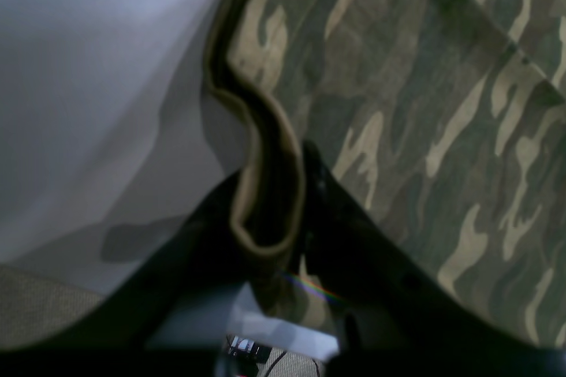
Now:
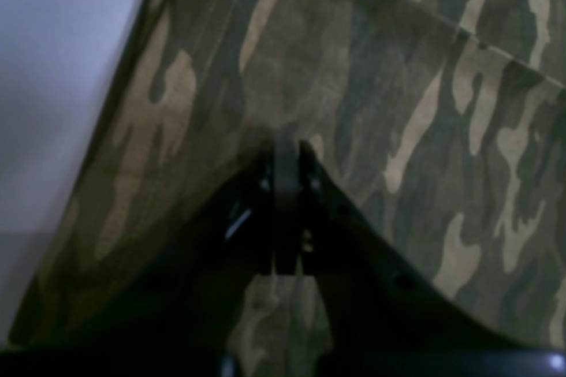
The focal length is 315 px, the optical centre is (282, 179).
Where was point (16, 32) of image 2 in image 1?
out of view
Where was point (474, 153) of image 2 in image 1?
[497, 154]
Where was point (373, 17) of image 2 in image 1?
[442, 14]
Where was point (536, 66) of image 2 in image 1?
[557, 89]
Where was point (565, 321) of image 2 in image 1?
[537, 308]
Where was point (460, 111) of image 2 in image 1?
[494, 115]
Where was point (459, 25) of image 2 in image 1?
[510, 38]
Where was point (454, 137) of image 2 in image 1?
[485, 137]
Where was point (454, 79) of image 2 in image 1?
[494, 86]
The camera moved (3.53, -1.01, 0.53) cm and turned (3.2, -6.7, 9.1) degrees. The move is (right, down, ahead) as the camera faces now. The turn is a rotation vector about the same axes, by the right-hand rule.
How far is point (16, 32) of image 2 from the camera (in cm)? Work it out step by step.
Match in image 1: out of view, so can't triangulate
Depth ~ 9.7 cm
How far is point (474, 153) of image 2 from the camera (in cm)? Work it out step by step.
Match in image 1: (497, 154)
Lens distortion: small
Corrected for the turn = (497, 154) rotated by (-3.2, 6.7, -9.1) degrees = (548, 130)
Shift in x = 548 - 474 = 74 px
Pixels from centre = 548 - 282 = 266 px
Depth = (focal length * move right - pixels from centre * move ahead) / shift = (315 * 3.53 - 266 * 0.53) / 74 = (1111.95 - 140.98) / 74 = 970.97 / 74 = 13.1 cm
